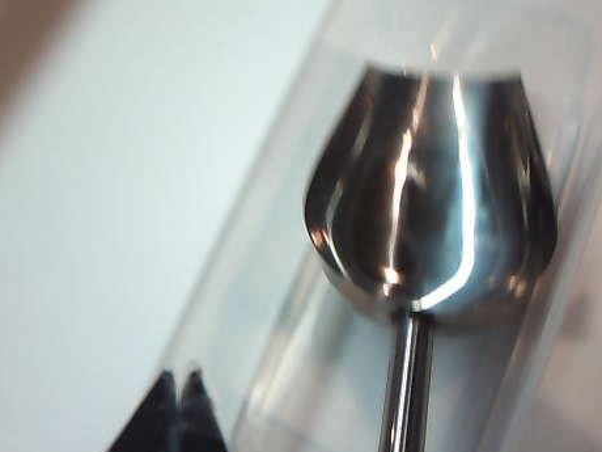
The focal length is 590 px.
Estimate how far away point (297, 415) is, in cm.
32.5
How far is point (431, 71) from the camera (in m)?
0.388
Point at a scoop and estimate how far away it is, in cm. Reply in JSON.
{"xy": [429, 212], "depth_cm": 28.7}
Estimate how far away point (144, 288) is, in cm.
37.6
